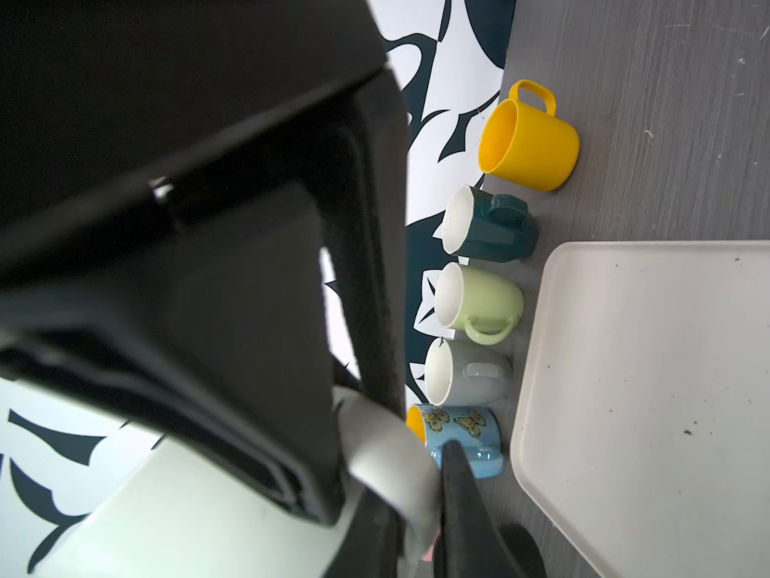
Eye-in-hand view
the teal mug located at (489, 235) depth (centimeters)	40.1
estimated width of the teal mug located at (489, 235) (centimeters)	7.9
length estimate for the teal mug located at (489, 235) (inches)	5.0
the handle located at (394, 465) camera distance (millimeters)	74
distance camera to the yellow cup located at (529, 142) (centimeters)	36.6
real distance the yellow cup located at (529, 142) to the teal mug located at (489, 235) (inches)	4.2
